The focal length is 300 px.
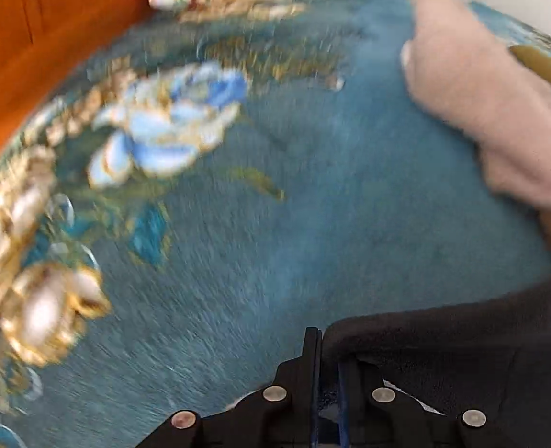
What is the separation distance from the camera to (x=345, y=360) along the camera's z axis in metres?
0.095

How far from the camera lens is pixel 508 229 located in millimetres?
166

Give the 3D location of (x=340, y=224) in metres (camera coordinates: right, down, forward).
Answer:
(0.040, 0.000, 0.181)

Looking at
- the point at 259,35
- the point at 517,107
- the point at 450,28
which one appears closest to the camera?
the point at 517,107

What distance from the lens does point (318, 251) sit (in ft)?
0.563

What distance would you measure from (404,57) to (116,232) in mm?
355

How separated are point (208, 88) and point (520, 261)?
1.097 ft

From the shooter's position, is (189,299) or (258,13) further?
(258,13)

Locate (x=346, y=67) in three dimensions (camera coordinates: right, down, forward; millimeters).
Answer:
(75, -186, 304)

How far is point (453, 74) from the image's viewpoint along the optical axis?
0.659ft

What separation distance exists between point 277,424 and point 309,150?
194mm

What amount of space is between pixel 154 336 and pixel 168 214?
0.085 meters

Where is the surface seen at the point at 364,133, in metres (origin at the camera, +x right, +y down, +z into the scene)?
(0.071, -0.077, 0.230)

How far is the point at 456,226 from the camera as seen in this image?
0.172 meters

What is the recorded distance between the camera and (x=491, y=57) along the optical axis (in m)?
0.188

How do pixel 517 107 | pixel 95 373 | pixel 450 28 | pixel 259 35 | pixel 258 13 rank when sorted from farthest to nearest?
pixel 258 13 > pixel 259 35 > pixel 450 28 > pixel 517 107 > pixel 95 373

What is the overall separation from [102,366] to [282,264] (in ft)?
0.427

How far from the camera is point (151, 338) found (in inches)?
5.91

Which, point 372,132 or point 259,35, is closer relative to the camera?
point 372,132

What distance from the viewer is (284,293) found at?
0.158 meters

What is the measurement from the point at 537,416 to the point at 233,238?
0.209 m

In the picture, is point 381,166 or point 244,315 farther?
point 381,166

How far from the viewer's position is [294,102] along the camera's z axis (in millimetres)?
264
